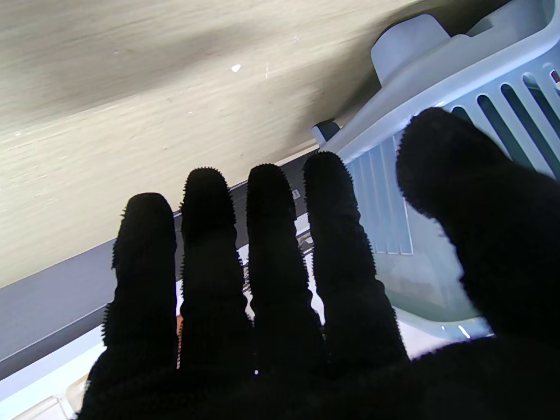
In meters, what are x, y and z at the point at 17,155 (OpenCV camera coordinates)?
(-0.132, -0.027, 0.154)

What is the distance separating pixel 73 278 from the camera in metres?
0.53

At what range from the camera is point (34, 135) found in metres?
0.15

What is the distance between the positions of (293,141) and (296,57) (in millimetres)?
220

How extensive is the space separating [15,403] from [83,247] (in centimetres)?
28.2

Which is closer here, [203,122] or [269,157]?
[203,122]

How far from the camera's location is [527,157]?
209 millimetres

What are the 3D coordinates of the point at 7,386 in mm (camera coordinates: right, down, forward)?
(-416, 269, 465)

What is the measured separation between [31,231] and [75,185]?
3.53 inches

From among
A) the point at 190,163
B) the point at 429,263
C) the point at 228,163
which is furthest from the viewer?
the point at 228,163

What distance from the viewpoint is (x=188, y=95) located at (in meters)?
0.18

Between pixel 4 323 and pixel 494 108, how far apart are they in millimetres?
693

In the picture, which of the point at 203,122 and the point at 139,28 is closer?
the point at 139,28

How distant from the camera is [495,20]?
231mm

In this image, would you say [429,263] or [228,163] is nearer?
[429,263]

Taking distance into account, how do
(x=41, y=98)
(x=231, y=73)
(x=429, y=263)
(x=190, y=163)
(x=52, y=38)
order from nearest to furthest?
(x=52, y=38) < (x=41, y=98) < (x=231, y=73) < (x=429, y=263) < (x=190, y=163)

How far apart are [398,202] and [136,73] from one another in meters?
0.20

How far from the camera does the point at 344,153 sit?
280mm

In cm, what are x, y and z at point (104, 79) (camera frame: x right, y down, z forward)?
(-7.6, -5.6, 13.4)

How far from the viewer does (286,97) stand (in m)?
0.26

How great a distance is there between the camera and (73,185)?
218 millimetres

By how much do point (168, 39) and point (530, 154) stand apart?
22.5 centimetres

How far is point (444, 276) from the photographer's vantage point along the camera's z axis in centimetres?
21.2
